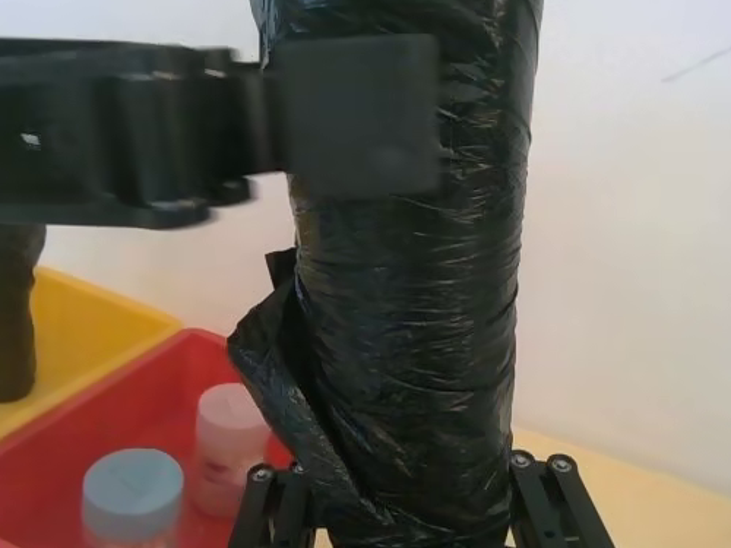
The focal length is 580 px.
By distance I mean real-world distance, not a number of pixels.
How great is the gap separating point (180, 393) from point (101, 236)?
203 mm

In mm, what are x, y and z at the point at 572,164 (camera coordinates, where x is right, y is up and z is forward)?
(158, 84, 438)

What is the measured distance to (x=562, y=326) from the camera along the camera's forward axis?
474 mm

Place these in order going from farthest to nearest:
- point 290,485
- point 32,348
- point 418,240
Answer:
point 32,348 → point 290,485 → point 418,240

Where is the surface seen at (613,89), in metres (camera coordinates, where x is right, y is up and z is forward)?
(0.181, 0.134, 0.417)

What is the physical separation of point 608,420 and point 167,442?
36.5cm

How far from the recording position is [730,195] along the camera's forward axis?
1.355 feet

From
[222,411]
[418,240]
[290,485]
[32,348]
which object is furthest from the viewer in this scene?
[32,348]

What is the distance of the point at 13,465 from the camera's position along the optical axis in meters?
0.33

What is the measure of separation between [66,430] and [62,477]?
1.31 inches

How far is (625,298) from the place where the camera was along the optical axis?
1.487 feet

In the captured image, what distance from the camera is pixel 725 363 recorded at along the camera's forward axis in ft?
1.46

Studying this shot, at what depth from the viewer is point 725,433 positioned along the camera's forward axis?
0.46 meters

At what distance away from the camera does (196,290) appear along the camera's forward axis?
0.57 meters

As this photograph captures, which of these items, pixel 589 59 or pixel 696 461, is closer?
pixel 589 59

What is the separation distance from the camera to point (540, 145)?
441 mm

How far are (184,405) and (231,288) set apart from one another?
12.0 cm

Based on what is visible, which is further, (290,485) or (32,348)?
(32,348)

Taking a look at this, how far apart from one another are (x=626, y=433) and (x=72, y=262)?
56.2cm

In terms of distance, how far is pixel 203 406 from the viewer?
37.7cm

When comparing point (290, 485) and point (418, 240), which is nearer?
point (418, 240)

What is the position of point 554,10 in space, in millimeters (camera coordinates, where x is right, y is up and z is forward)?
(137, 190, 416)

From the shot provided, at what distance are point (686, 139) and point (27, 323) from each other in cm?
51.1
